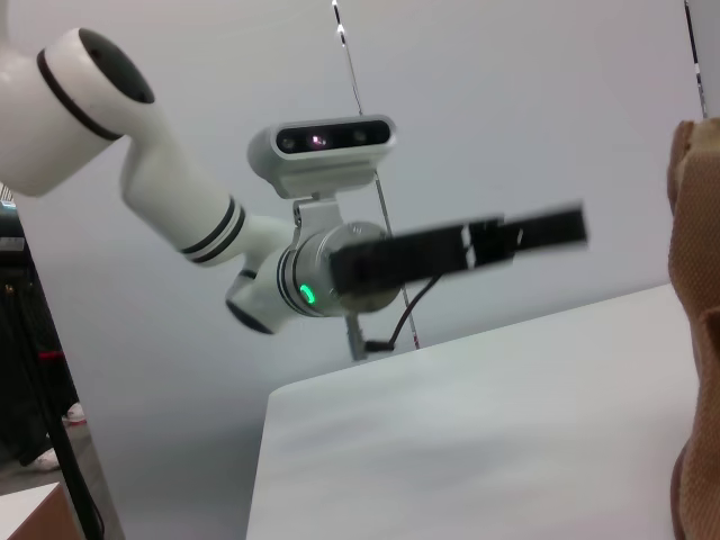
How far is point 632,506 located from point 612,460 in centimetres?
5.9

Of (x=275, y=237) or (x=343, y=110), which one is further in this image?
(x=343, y=110)

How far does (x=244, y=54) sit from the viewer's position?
0.777 metres

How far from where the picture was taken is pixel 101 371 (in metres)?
0.823

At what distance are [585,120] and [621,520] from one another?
0.541 m

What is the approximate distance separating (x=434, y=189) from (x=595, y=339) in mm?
253

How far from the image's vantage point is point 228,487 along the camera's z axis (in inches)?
33.78

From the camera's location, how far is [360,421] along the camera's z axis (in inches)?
25.21

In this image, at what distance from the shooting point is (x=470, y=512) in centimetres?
43.0

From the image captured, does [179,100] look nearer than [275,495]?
No

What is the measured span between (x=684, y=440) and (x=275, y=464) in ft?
1.067

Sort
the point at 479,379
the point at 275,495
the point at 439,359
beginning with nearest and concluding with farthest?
the point at 275,495 → the point at 479,379 → the point at 439,359

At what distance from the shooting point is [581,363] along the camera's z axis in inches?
25.14

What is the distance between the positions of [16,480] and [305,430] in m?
1.949

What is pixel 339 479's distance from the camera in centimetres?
52.7

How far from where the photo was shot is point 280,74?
783mm

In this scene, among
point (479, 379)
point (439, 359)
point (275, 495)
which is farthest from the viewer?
point (439, 359)

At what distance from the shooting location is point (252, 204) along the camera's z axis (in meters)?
0.805

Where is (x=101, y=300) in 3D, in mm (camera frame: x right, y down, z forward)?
(-314, 34, 809)

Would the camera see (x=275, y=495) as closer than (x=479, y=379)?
Yes

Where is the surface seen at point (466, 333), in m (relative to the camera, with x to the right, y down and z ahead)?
(0.122, 0.076, 0.844)

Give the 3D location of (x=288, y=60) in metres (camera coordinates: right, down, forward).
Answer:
(-0.090, -0.242, 0.781)

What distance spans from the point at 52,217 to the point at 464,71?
50.3cm
